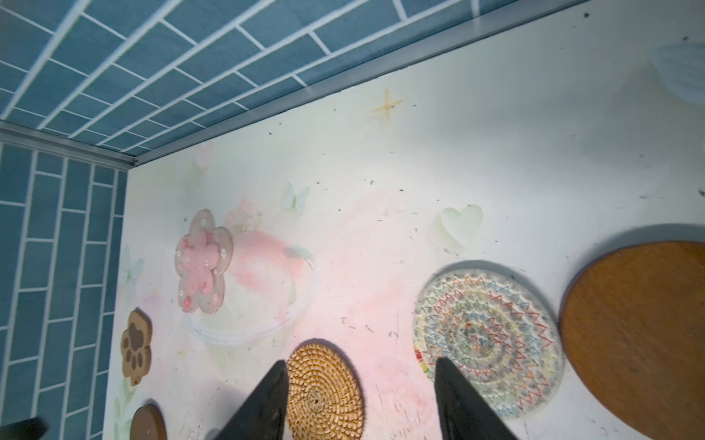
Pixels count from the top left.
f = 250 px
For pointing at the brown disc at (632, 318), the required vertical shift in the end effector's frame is down.
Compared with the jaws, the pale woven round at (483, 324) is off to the right.
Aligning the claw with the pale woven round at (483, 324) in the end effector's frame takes 10.1 centimeters to the right and 6.5 centimeters down.
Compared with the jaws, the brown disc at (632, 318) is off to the right.
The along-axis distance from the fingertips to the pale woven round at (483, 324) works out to 8.3 centimeters.
